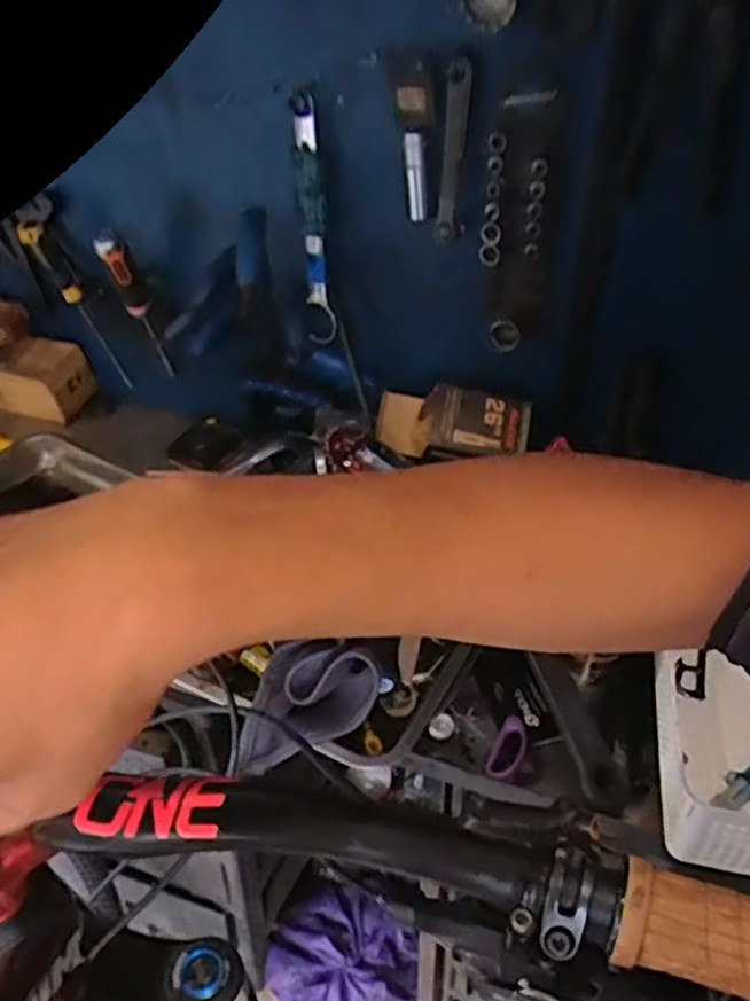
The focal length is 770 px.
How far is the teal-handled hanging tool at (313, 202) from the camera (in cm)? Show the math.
Opposite edges: (302, 89), (323, 345)
Real size across the view ≈ 28.4 cm
Apparent size = √((323 - 302)² + (345 - 89)²) = 257 px
Distance from the camera = focal length × real size / apparent size = 770 × 28.4 / 257 = 85.1 cm
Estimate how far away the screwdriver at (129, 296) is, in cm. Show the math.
Opposite edges: (102, 233), (176, 374)
Real size across the view ≈ 20.1 cm
Apparent size = √((176 - 102)² + (374 - 233)²) = 159 px
Distance from the camera = focal length × real size / apparent size = 770 × 20.1 / 159 = 97.3 cm
